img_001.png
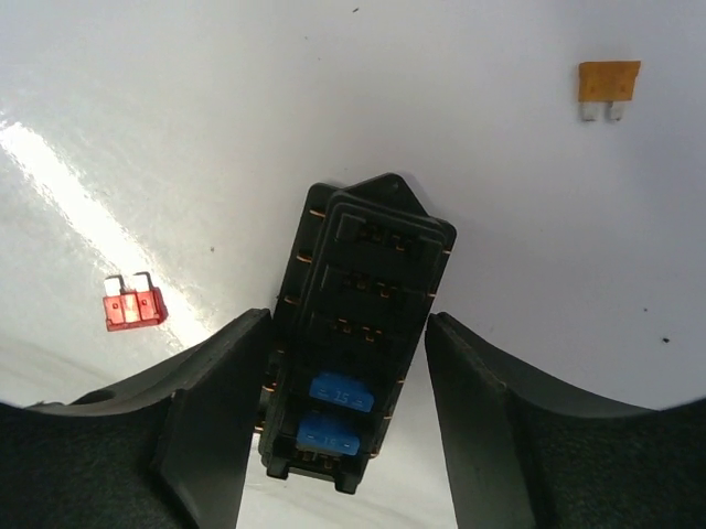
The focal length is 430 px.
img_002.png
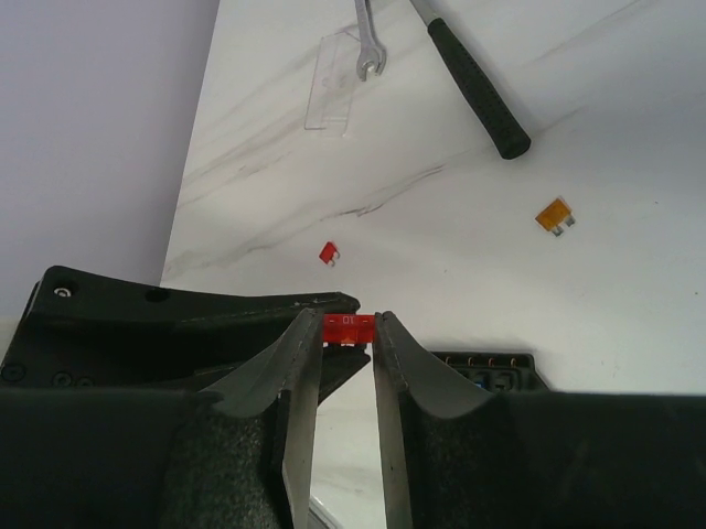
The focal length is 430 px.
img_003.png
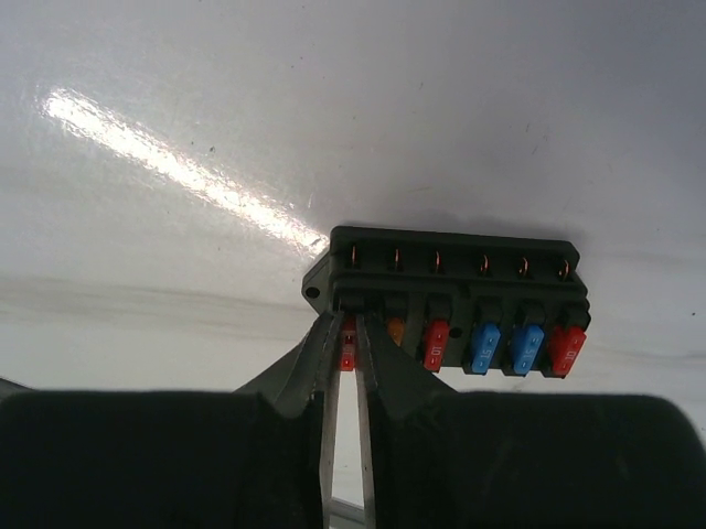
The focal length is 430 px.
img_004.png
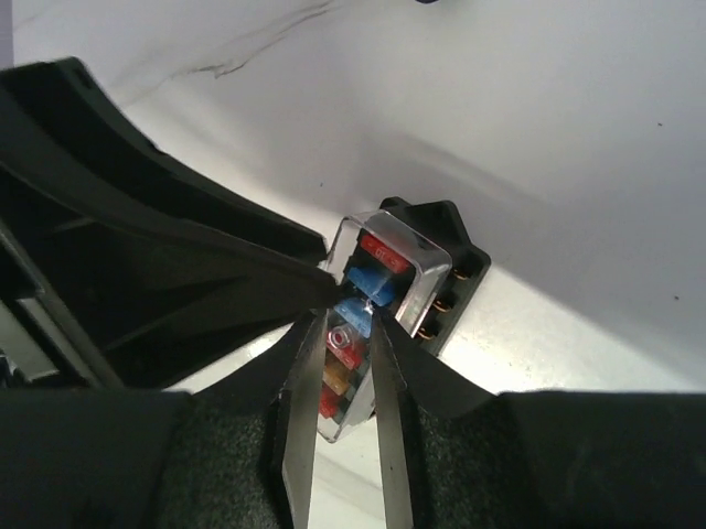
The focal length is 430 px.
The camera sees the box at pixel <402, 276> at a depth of 6 inches.
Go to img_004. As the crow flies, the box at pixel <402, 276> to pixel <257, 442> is 4 inches.
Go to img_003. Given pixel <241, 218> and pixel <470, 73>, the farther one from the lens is pixel <241, 218>.
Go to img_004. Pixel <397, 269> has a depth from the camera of 6 inches.
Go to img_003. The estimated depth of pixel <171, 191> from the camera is 6 inches.
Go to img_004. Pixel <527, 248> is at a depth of 6 inches.
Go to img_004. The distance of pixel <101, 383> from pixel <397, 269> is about 4 inches.
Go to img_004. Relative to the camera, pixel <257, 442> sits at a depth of 2 inches.
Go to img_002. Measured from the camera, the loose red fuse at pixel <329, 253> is 16 inches away.
